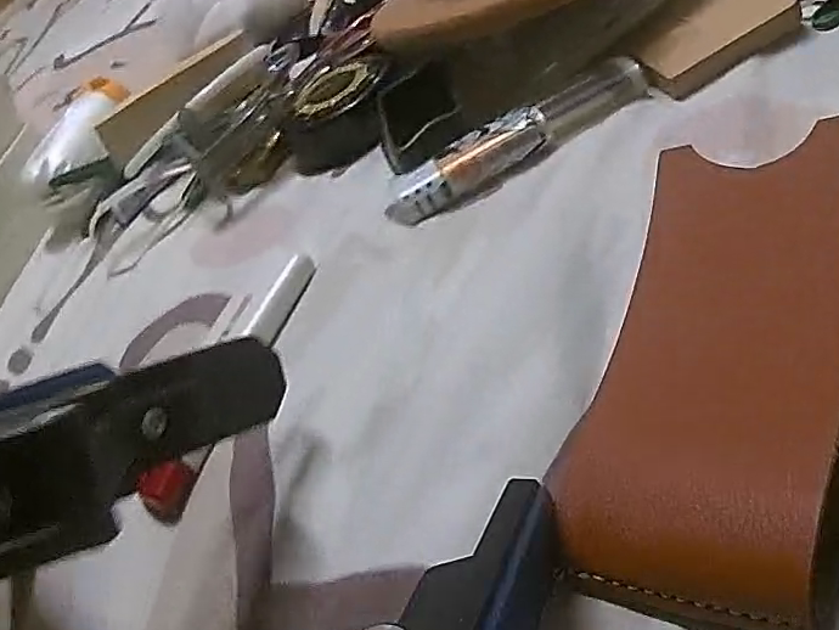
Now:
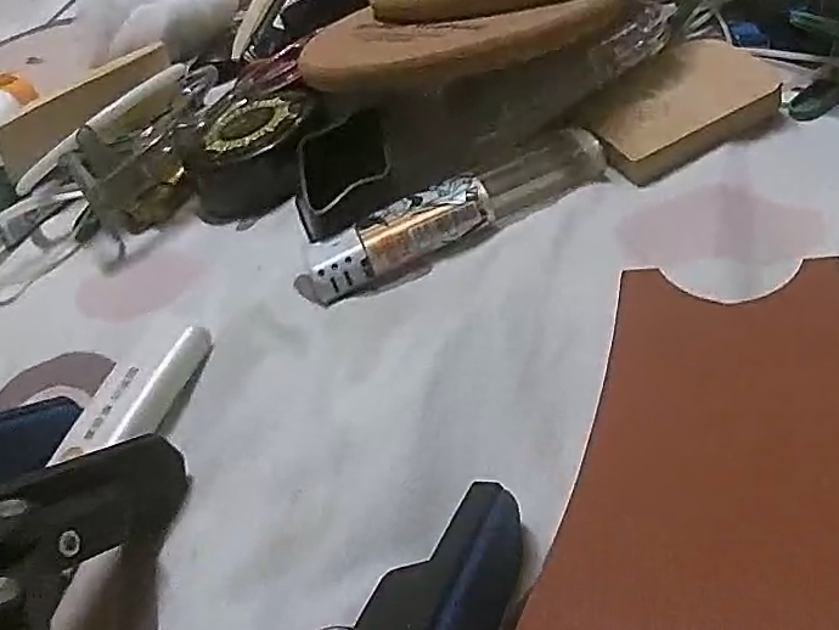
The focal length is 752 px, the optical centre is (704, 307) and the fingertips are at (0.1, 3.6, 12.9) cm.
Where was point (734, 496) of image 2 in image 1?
[743, 333]
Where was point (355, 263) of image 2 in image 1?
[436, 187]
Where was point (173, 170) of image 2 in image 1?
[269, 136]
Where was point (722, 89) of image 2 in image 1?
[747, 9]
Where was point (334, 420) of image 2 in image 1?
[422, 316]
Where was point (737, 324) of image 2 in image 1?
[758, 184]
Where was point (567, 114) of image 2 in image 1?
[611, 46]
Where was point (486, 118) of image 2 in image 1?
[540, 57]
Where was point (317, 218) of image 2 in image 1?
[400, 154]
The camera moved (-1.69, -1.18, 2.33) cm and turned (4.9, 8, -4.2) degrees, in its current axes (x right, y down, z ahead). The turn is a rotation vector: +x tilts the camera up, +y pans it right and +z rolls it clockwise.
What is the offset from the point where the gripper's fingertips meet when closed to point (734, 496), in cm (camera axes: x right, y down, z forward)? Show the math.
In image 1: (743, 333)
Lens distortion: small
With the camera's turn undone = (743, 333) rotated by (-4.9, -8, 4.2) degrees = (633, 397)
Parallax in x = 633 - 734 = -101 px
Pixels from centre = 633 - 704 = -71 px
Depth = (focal length * move right - pixels from centre * move ahead) / parallax = (752 * (-1.69) - (-71) * 2.33) / (-101) = (-1270.88 - (-165.43)) / (-101) = -1105.45 / (-101) = 10.9 cm
Right of the camera = (x - centre x) * depth / focal length = (734 - 704) * 10.9 / 752 = 0.4 cm
Down from the camera = (y - centre y) * depth / focal length = (496 - 307) * 10.9 / 752 = 2.7 cm
Offset = (right, down, depth) - fingertips = (0.4, 2.7, 10.9) - (0.1, 3.6, 12.9) = (0.3, -0.9, -2.0) cm
If I closed now, would that point be between the fingertips? maybe
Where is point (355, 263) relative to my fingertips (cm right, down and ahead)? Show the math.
In image 1: (436, 187)
Lens distortion: too large to triangulate
Estimated depth ≈ 15.7 cm
Right of the camera ≈ -7.9 cm
Down from the camera ≈ -1.0 cm
Offset = (right, down, depth) - fingertips = (-7.9, -1.0, 15.7) - (0.1, 3.6, 12.9) = (-8.0, -4.6, 2.8) cm
If I closed now, would that point be between the fingertips? no
